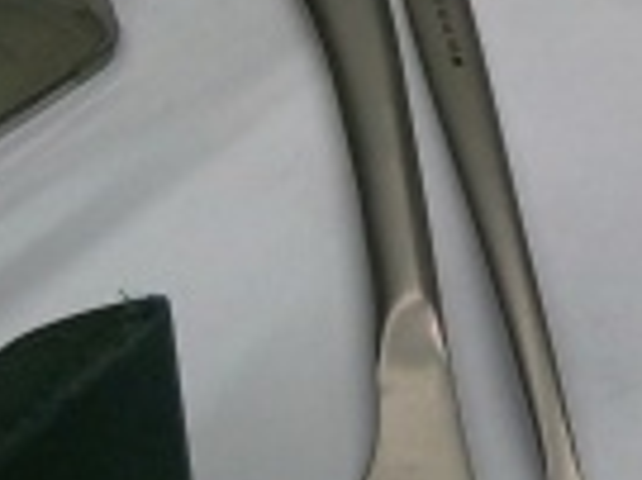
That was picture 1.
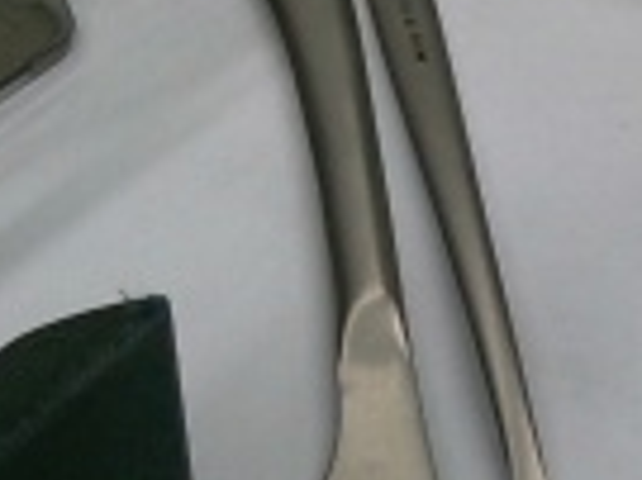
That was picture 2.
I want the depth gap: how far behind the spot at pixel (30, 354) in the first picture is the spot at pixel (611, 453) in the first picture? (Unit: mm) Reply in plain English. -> I'd say 60 millimetres.
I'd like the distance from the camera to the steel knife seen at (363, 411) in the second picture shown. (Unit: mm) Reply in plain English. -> Estimated at 154 millimetres.
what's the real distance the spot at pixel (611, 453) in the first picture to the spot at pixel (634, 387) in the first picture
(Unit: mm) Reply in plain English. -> They're about 12 millimetres apart.
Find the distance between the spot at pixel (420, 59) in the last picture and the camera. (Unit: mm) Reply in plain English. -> 200 millimetres.
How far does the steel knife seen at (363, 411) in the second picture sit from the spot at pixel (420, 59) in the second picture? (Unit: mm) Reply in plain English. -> Close to 76 millimetres.
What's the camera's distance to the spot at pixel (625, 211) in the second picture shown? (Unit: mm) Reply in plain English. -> 176 millimetres, roughly.
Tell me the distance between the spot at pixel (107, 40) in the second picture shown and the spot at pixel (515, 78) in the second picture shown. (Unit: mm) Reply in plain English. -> I'd say 78 millimetres.
